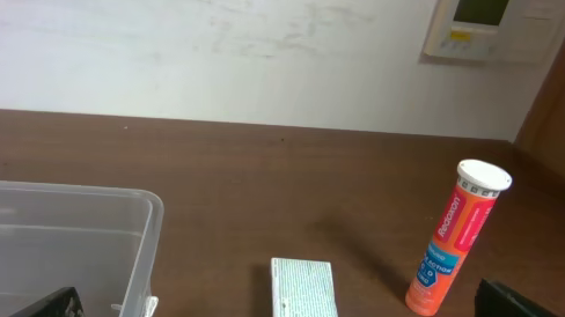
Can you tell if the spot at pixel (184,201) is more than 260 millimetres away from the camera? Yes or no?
yes
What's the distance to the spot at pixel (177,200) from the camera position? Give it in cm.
It's roughly 41.1 centimetres from the lens.
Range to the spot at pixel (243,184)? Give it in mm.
About 461 millimetres from the camera.
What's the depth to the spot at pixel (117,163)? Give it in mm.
Approximately 458 millimetres.
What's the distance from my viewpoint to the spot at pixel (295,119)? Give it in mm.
That's 638 millimetres.
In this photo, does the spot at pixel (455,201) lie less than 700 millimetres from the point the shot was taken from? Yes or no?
yes
